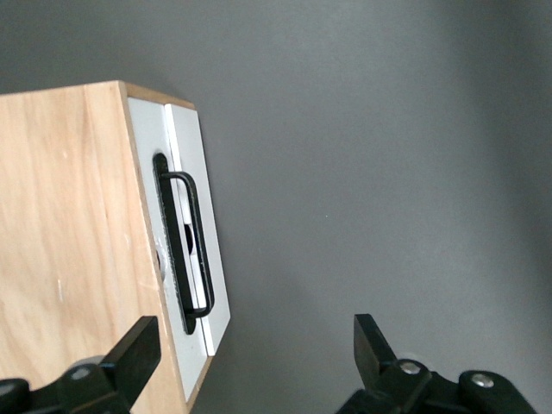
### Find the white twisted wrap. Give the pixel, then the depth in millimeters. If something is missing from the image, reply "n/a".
n/a

